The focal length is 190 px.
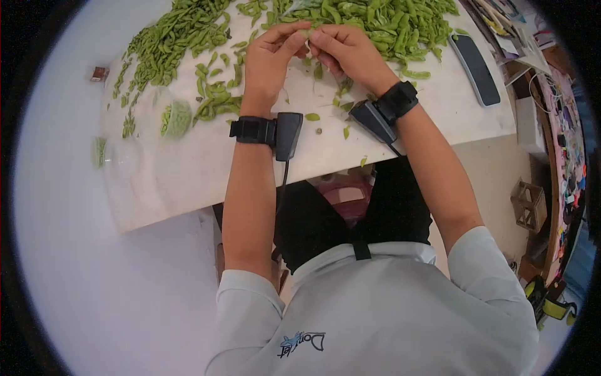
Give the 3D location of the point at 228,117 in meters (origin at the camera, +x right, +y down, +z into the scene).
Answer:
(-0.139, -0.138, 0.293)

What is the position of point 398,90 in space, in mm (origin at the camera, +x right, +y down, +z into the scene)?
(111, -131, 193)

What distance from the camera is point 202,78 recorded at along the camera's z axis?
27.6cm

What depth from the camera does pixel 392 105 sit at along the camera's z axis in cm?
21.0

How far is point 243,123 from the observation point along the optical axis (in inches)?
9.17

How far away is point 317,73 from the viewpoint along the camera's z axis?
25.7cm

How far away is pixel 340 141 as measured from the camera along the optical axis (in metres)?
0.281

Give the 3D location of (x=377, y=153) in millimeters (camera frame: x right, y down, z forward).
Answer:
(106, -66, 278)

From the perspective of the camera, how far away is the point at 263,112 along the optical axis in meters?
0.234

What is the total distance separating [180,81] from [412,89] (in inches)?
16.75

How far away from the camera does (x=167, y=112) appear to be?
11.28 inches

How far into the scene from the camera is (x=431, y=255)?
1.230 feet

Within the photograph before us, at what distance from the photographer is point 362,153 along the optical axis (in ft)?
0.920
